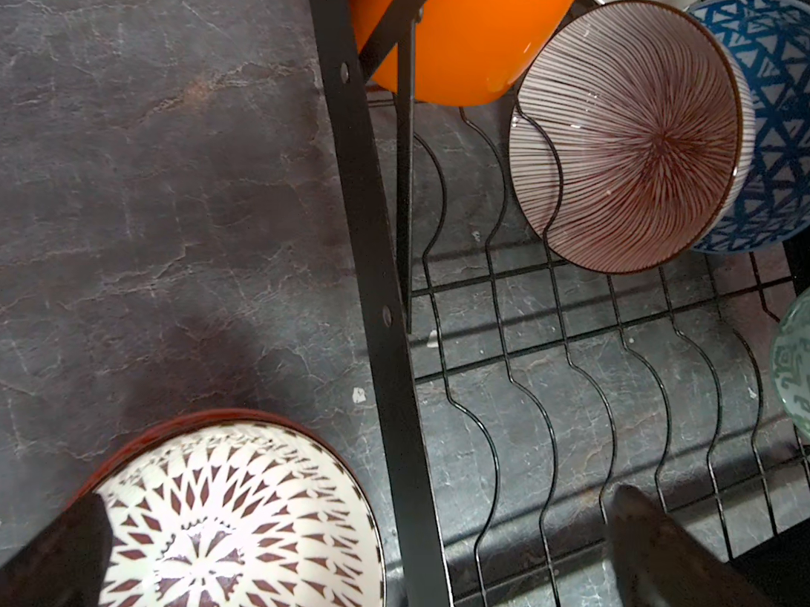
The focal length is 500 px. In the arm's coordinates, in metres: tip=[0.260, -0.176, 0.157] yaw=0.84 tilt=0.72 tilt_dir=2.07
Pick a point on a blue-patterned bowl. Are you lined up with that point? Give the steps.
Blue-patterned bowl: at (792, 51)
Spot straight below the gripper: (293, 440)
Gap right in the image ≈ 0.216 m
Gap up in the image ≈ 0.150 m
Image right, in the arm's axes = (cos(yaw), sin(yaw)) = (cos(0.84), sin(0.84)) = (0.667, 0.745)
Image up, in the arm's axes = (-sin(yaw), cos(yaw)) = (-0.745, 0.667)
Move = gap right × image right + gap up × image up = 0.216 × (0.667, 0.745) + 0.150 × (-0.745, 0.667) = (0.032, 0.261) m
Target = tip + move = (0.260, -0.176) + (0.032, 0.261) = (0.292, 0.085) m
Length of the move = √(0.032² + 0.261²) = 0.263 m
Lined up (within 0.02 m)? 0.263 ≥ 0.02, so no
